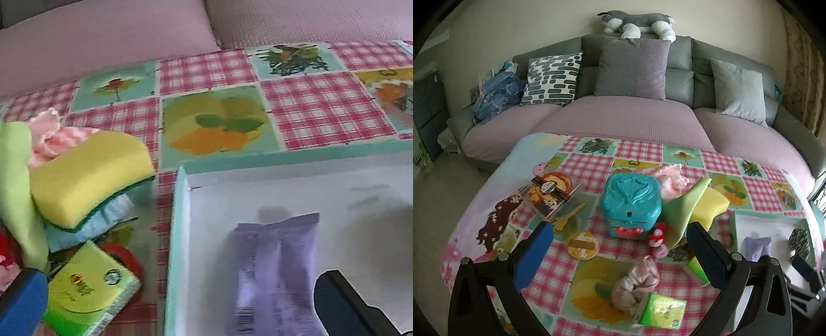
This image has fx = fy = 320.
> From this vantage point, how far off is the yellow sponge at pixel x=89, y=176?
22.5 cm
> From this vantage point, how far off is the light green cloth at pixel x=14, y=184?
19.6 cm
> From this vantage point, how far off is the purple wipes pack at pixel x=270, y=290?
19.5 cm
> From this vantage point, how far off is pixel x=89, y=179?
22.4 cm
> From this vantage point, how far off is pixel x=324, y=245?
22.2 cm
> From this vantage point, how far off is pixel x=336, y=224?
23.2 cm
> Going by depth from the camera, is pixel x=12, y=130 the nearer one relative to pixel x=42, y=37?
yes
